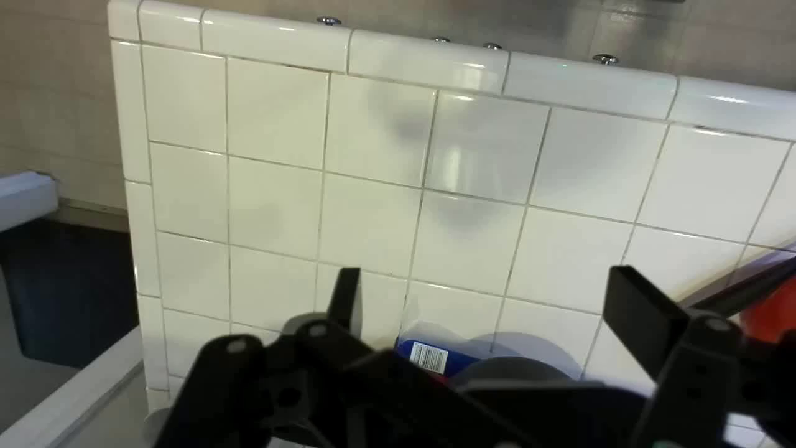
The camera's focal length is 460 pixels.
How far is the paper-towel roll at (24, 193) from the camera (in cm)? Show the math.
True span ~ 17.5 cm
Edge pixels: (19, 174), (31, 219)
Span in pixels = sqrt((31 - 19)**2 + (219 - 174)**2) = 47 px
Depth = focal length * true span / span in pixels = 460 * 17.5 / 47 = 171.3 cm
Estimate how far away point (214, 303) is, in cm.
59.5
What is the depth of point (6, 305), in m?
1.985
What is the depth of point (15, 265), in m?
1.891
